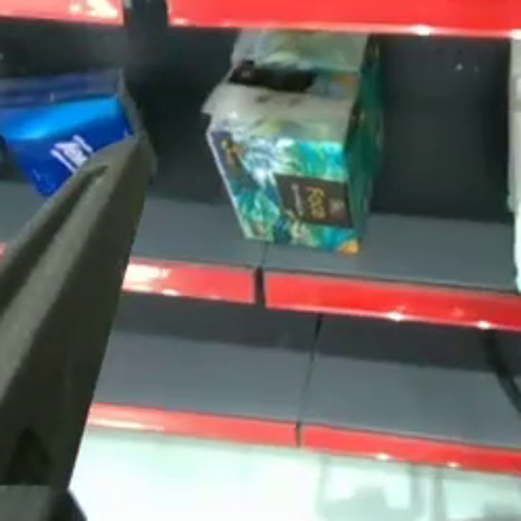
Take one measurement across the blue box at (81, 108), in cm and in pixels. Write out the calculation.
Real size ~ 12.9 cm
Edges: (9, 145), (124, 87)
Apparent size = sqrt((124 - 9)**2 + (145 - 87)**2) = 129 px
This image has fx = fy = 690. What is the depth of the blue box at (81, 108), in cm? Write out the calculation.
Distance = focal length * real size / apparent size = 690 * 12.9 / 129 = 69.0 cm
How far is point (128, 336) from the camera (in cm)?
98.2
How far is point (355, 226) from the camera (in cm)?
67.2
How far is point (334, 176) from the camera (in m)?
0.61
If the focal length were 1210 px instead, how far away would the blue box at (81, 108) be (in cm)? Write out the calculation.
Distance = focal length * real size / apparent size = 1210 * 12.9 / 129 = 121.0 cm
